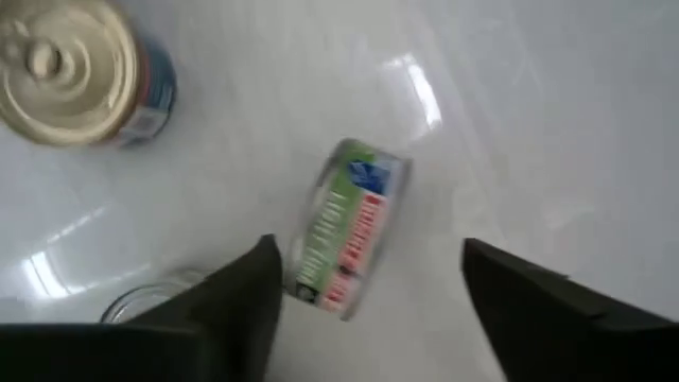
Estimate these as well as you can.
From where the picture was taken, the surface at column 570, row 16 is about 7.9in away.
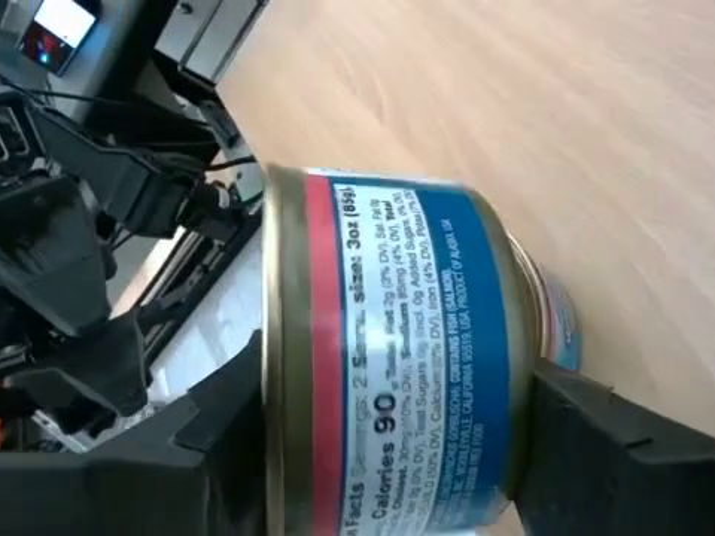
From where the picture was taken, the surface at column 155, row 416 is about 2.5in away.
